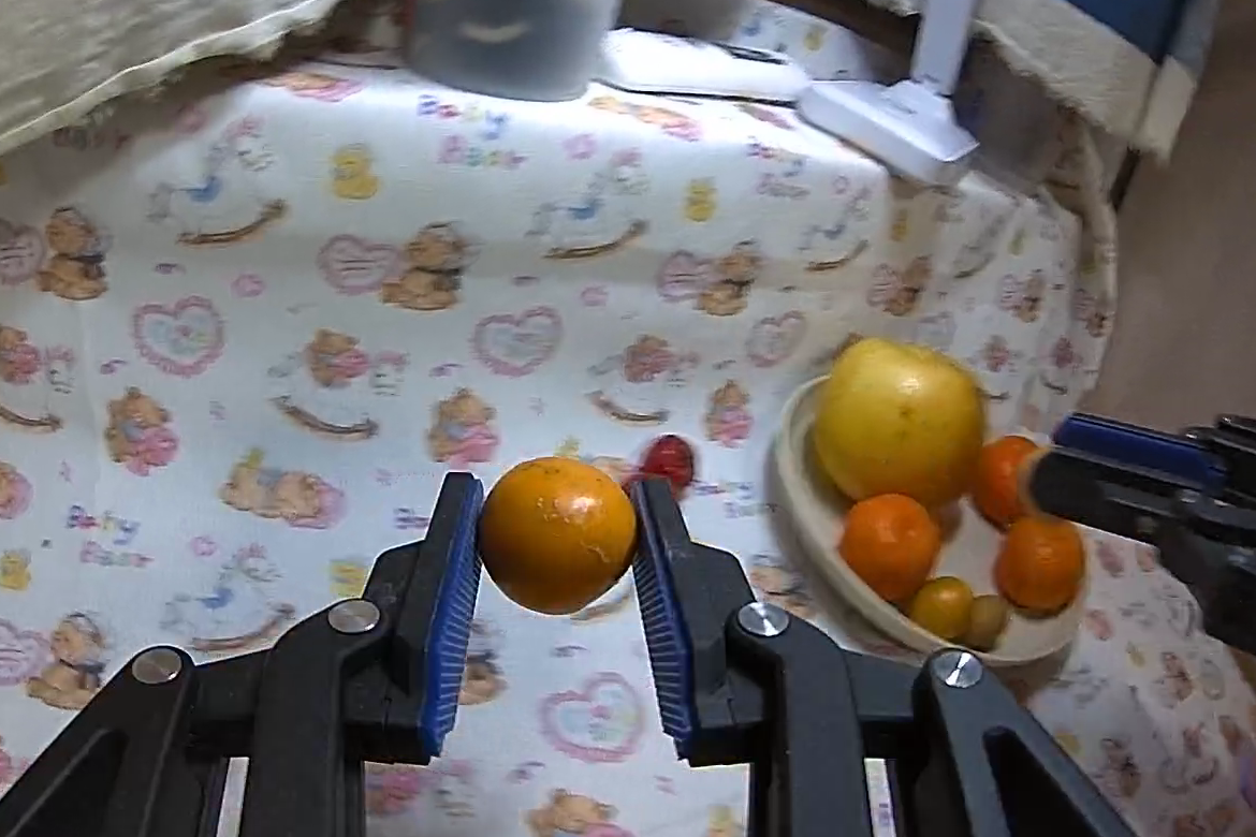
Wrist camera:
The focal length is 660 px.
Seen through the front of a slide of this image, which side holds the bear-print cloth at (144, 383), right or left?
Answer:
left
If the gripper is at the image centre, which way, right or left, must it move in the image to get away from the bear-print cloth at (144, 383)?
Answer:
right
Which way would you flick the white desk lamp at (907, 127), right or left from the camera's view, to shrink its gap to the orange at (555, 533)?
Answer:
left
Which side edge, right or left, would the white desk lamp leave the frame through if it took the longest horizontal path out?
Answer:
left
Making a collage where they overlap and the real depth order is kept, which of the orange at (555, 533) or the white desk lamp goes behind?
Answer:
the white desk lamp
